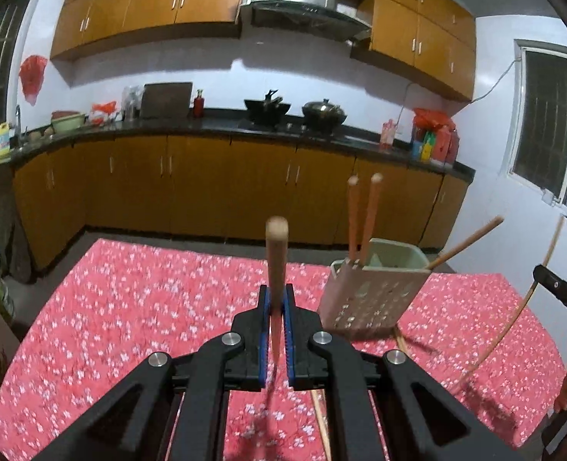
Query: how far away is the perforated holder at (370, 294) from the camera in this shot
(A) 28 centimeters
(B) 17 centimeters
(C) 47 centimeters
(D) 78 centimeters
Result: (A) 28 centimeters
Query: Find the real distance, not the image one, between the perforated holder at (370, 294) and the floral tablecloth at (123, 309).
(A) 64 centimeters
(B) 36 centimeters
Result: (B) 36 centimeters
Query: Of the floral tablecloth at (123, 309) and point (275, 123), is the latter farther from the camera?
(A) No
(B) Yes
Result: (B) Yes
